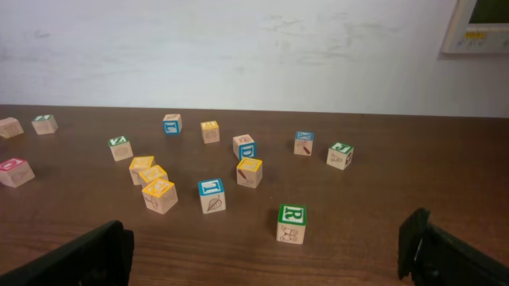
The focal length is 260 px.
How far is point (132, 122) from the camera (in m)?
0.576
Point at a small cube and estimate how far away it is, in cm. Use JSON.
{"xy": [339, 155], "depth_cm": 40.6}
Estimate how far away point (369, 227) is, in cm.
31.1
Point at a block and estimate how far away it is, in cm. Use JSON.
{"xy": [292, 218], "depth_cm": 28.4}
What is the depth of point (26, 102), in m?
0.674
